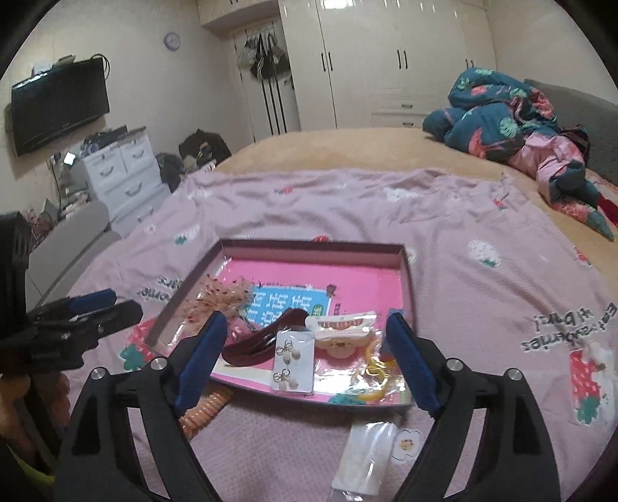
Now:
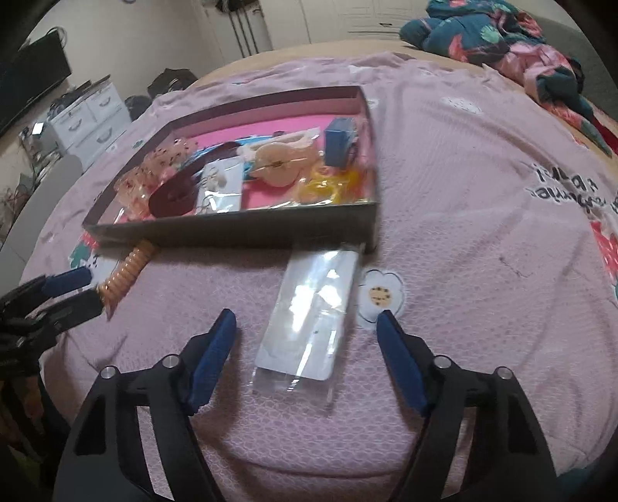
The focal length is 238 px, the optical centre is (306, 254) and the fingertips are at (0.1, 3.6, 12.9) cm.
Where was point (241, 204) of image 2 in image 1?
[312, 378]
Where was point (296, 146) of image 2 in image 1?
[357, 333]
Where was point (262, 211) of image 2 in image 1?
[335, 404]
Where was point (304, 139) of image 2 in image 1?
[363, 326]
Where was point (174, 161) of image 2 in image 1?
[236, 303]
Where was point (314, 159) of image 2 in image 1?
[368, 340]
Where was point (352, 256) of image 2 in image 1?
[393, 429]
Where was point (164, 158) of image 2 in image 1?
[227, 299]
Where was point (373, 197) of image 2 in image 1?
[411, 390]
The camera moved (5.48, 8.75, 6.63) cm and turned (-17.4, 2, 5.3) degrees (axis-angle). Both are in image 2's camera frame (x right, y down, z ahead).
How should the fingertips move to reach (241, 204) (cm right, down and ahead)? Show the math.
Match in image 1: (312, 378)
Lens distortion: too large to triangulate
Estimated depth: about 16.9 cm
Right of the camera: about -4.8 cm
Down from the camera: about -3.7 cm
From the fingertips = (right, down, depth) - fingertips = (-4.8, -3.7, 16.9) - (0.1, 3.6, 12.9) = (-4.9, -7.3, 4.0) cm
Between the fingers? no
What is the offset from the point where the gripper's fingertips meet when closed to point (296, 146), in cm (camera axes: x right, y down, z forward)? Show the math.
Match in image 1: (357, 333)
Lens distortion: too large to triangulate
Estimated depth: about 17.2 cm
Right of the camera: about -0.8 cm
Down from the camera: about -8.4 cm
From the fingertips = (right, down, depth) - fingertips = (-0.8, -8.4, 17.2) - (0.1, 3.6, 12.9) = (-0.9, -12.0, 4.3) cm
Between the fingers? no
